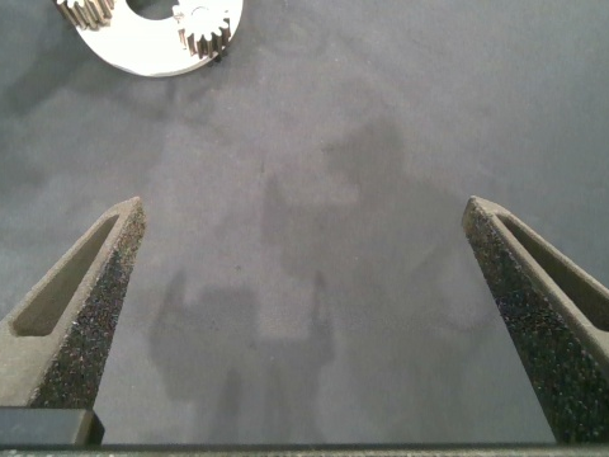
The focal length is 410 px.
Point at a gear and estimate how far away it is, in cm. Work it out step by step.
Position in the image: (197, 23)
Opposite edges: (179, 29), (230, 29)
Span in pixels = 230 - 179 = 51 px
Physical span ~ 3.8 cm
Depth = focal length * physical span / span in pixels = 410 * 3.8 / 51 = 30.5 cm
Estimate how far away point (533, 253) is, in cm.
10.1
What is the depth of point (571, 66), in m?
0.355
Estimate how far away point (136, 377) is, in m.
0.296
